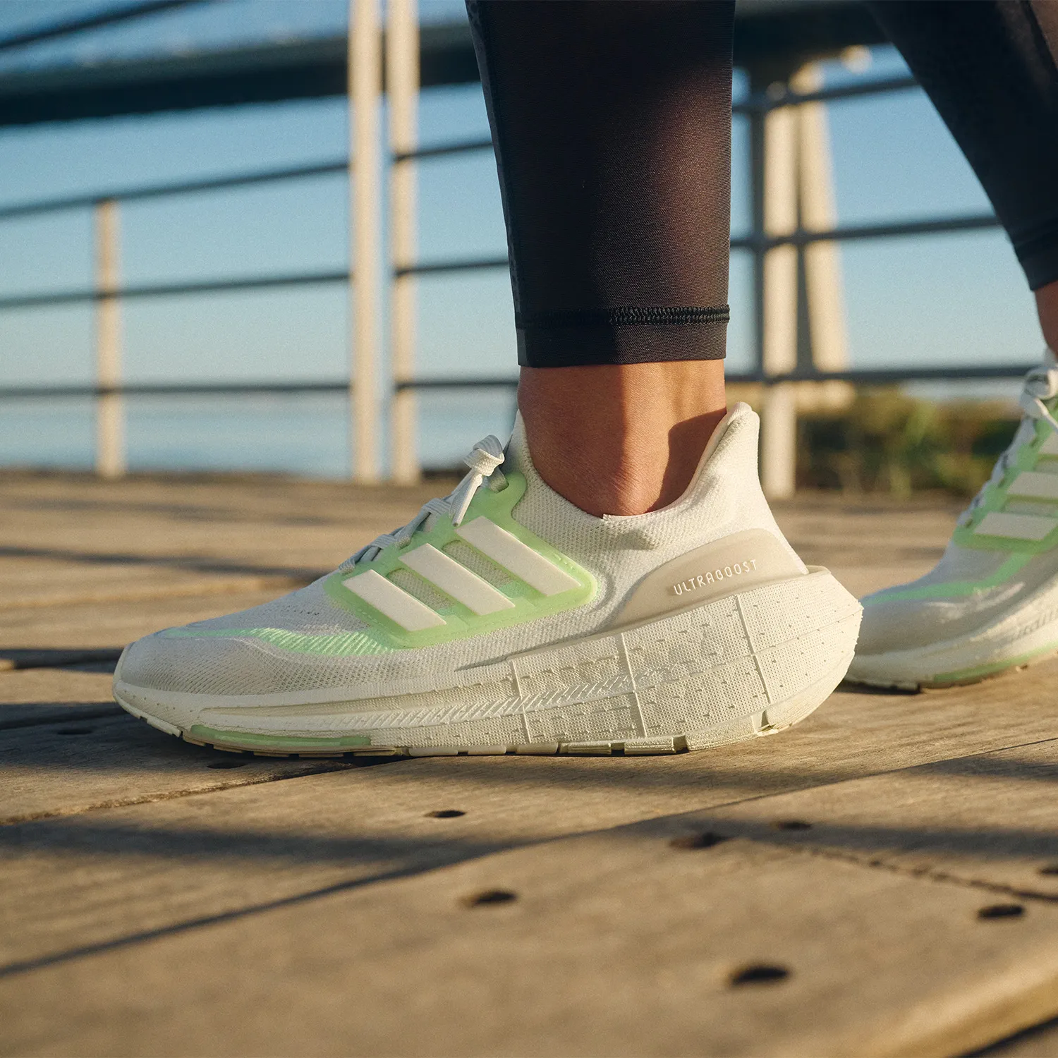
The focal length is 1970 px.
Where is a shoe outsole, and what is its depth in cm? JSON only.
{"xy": [590, 691], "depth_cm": 74.1}
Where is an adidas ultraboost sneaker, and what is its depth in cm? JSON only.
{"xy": [522, 626], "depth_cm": 75.0}
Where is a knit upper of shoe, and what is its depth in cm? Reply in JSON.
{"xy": [448, 632], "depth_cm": 75.5}
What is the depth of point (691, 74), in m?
0.730
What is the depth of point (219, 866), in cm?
59.8
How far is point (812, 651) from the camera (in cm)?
74.8
